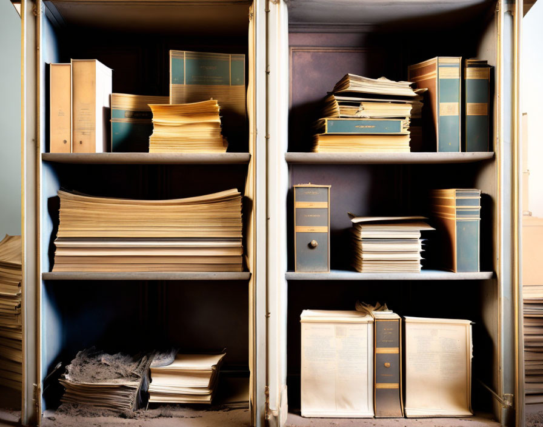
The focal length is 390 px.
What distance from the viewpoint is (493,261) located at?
1.43 meters

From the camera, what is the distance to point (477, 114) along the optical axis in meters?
1.44

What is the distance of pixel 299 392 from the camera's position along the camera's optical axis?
1.62m

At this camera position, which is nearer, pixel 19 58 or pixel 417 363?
pixel 417 363

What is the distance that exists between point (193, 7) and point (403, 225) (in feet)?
3.75

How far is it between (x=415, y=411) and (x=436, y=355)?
217 mm

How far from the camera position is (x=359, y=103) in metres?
1.47

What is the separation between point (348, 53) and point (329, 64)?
96 millimetres

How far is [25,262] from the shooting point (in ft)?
4.46

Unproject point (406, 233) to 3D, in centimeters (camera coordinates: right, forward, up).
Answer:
(51, 148, -8)

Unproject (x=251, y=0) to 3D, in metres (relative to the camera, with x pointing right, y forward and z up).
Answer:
(-0.07, 1.38, 0.76)

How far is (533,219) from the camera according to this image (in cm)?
179

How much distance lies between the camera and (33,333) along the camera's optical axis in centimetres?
137

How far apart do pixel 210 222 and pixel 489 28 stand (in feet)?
4.20

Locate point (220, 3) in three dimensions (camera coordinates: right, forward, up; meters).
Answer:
(-0.18, 1.42, 0.77)

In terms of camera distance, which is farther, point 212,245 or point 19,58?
point 19,58

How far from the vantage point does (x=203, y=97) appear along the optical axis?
4.85ft

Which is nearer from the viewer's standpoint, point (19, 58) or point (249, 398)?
point (249, 398)

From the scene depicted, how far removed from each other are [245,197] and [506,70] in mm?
1037

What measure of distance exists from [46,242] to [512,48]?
1.80 meters

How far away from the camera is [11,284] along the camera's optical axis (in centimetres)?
158
